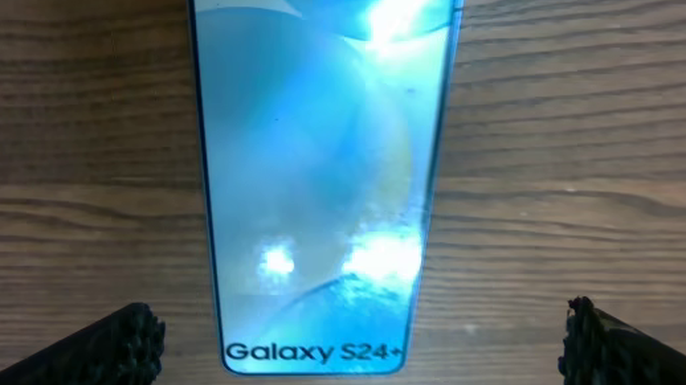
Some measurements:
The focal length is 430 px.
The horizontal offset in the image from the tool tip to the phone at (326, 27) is 10 mm to the left.
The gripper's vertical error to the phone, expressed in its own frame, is 56 mm up.
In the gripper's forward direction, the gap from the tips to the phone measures 56 mm.
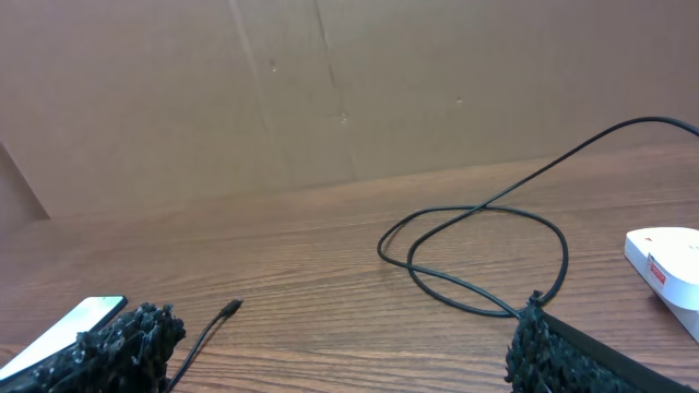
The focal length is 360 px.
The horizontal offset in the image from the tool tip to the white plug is 249 mm to the right.
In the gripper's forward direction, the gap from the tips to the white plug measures 166 mm.
